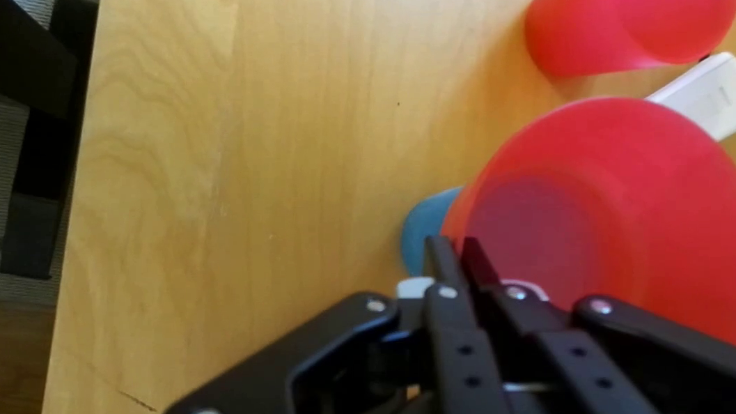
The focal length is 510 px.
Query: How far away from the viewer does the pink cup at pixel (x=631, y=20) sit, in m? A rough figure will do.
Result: I'd estimate 0.25 m.
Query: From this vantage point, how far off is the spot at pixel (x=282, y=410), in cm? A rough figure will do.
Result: It's 9 cm away.
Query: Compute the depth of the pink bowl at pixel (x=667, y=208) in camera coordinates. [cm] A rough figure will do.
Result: Approximately 20 cm.
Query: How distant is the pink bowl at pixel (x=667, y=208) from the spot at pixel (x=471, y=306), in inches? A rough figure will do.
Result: Best guess: 5 in.
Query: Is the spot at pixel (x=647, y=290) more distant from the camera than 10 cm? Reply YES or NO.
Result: YES
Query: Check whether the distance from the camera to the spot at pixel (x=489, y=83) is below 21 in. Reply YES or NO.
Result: YES
